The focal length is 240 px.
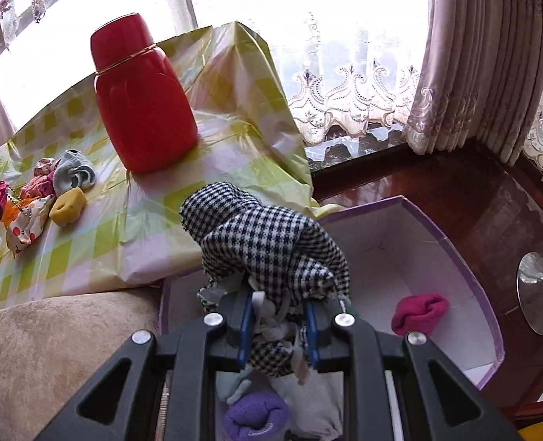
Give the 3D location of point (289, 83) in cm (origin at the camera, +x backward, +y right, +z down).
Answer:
(-78.8, 6.2, -51.1)

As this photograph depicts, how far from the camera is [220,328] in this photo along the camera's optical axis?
0.253 feet

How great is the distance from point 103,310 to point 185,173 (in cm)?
19.9

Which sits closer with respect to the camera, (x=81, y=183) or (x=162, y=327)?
(x=162, y=327)

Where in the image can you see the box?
(487, 306)

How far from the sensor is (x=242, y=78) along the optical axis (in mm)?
305

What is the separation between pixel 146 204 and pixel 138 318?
143 millimetres

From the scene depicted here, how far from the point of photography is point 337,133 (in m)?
1.144

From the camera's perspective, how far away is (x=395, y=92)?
949mm

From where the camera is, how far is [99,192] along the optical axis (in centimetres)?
31.5

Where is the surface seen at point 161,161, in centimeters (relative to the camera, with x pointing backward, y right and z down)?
(-30.6, -15.5, -8.2)

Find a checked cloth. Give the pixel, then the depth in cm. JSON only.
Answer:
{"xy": [265, 240], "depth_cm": 10.0}

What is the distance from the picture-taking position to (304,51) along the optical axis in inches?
27.22

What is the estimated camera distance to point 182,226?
9.52 inches

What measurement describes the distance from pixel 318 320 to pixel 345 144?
1206 mm

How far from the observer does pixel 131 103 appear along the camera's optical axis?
0.715 ft

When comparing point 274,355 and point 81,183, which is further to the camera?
point 81,183

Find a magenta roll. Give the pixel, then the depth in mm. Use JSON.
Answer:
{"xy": [419, 312], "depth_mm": 214}

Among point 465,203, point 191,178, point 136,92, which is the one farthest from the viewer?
point 465,203

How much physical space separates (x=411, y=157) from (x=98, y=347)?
4.678 feet
